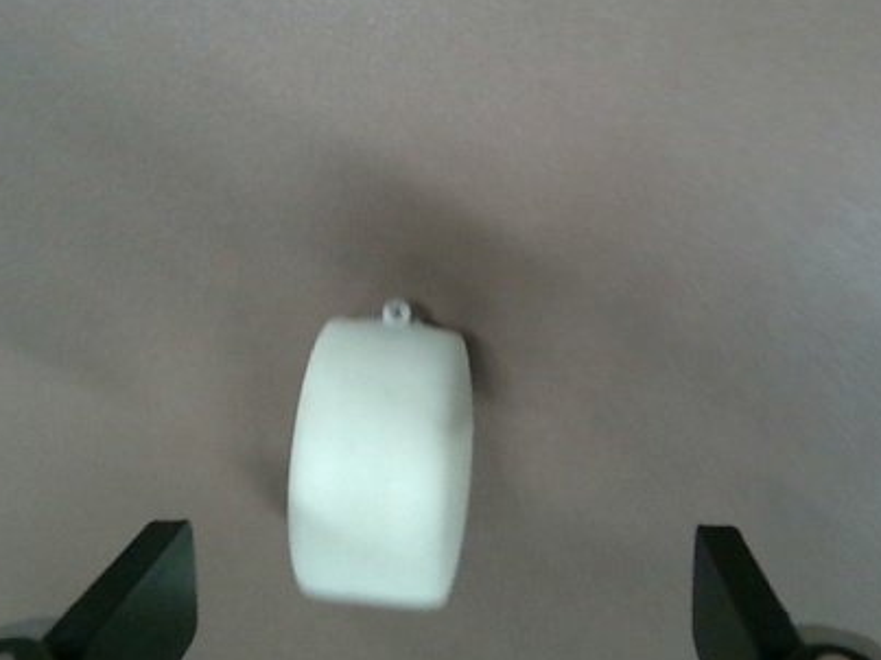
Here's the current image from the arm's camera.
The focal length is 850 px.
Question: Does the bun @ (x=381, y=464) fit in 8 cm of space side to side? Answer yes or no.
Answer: Yes.

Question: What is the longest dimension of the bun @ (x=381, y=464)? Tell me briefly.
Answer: The maximum extent of the bun @ (x=381, y=464) is roughly 6.6 cm.

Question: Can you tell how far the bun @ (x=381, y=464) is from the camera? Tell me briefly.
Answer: The z-distance from the camera to the bun @ (x=381, y=464) is 16.8 cm.

